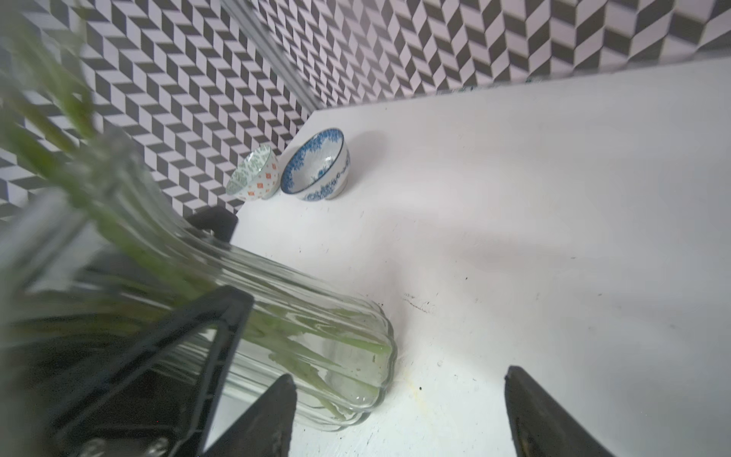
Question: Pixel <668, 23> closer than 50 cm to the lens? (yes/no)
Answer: yes

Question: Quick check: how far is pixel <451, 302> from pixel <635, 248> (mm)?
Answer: roughly 137 mm

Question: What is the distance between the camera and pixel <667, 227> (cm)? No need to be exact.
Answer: roughly 18 cm

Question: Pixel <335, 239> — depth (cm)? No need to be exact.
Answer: roughly 35 cm

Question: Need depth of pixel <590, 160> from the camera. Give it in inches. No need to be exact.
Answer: roughly 9 in

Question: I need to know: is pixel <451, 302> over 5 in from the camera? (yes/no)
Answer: yes

